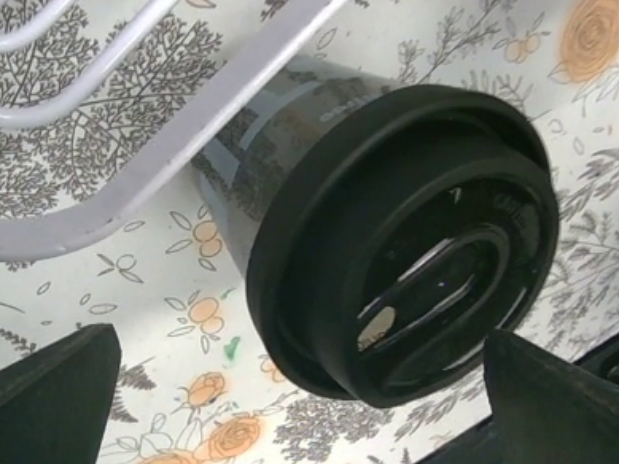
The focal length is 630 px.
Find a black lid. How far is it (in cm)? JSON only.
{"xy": [392, 256], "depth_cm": 13.6}
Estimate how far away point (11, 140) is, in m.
0.189
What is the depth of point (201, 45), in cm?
20.1
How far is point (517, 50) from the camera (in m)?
0.264
